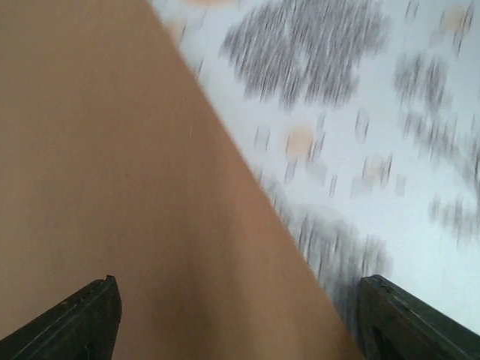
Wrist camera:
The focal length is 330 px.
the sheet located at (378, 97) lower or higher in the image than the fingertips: higher
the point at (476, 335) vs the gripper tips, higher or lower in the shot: lower
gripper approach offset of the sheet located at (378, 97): 4.1 cm
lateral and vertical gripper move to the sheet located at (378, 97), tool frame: right by 4.8 cm, up by 5.0 cm
